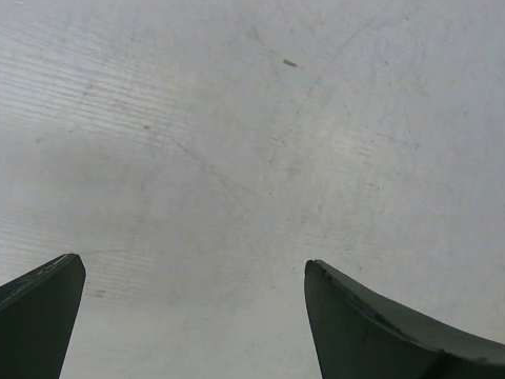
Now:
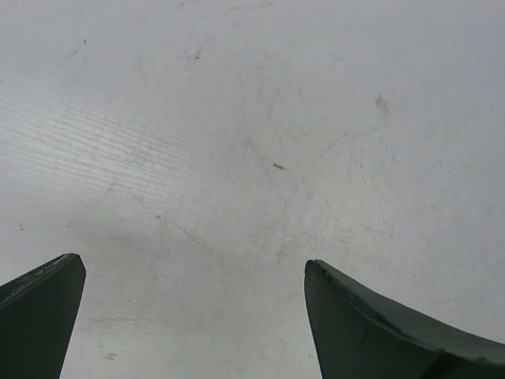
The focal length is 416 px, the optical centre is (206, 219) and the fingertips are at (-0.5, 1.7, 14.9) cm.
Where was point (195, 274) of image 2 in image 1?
[193, 195]
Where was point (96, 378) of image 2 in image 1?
[85, 318]
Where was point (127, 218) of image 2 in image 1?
[109, 129]
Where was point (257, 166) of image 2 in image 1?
[264, 63]
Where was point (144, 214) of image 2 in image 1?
[130, 124]
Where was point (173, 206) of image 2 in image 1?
[164, 114]
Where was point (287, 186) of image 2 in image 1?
[300, 89]
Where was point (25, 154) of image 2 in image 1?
out of view
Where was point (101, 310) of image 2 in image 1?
[84, 241]
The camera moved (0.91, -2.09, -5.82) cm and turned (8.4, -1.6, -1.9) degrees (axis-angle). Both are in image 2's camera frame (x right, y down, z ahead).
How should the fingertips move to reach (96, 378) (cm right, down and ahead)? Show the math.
In image 1: (85, 318)
Lens distortion: small
With the camera's turn undone = (85, 318) rotated by (-8.4, 1.6, 1.9) degrees = (88, 380)
Parallax in x = 88 - 96 = -8 px, too small to triangulate
Depth ≈ 36.7 cm
Right of the camera = (x - centre x) * depth / focal length = (96 - 206) * 36.7 / 416 = -9.7 cm
Down from the camera = (y - centre y) * depth / focal length = (378 - 219) * 36.7 / 416 = 14.0 cm
From the fingertips = (right, down, depth) - fingertips = (-9.7, 14.0, 36.7) - (-0.5, 1.7, 14.9) = (-9.2, 12.3, 21.8) cm
Between the fingers? no
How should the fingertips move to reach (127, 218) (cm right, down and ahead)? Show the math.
In image 1: (109, 129)
Lens distortion: small
With the camera's turn undone = (109, 129) rotated by (-8.4, 1.6, 1.9) degrees = (125, 189)
Parallax in y = 189 - 218 = -29 px
Pixels from centre = 189 - 219 = -30 px
Depth = (focal length * move down - pixels from centre * move ahead) / parallax = (416 * (-2.09) - (-30) * (-5.82)) / (-29) = (-869.44 - 174.6) / (-29) = -1044.04 / (-29) = 36.0 cm
Right of the camera = (x - centre x) * depth / focal length = (127 - 206) * 36.0 / 416 = -6.8 cm
Down from the camera = (y - centre y) * depth / focal length = (218 - 219) * 36.0 / 416 = -0.1 cm
From the fingertips = (right, down, depth) - fingertips = (-6.8, -0.1, 36.0) - (-0.5, 1.7, 14.9) = (-6.3, -1.8, 21.1) cm
Between the fingers? no
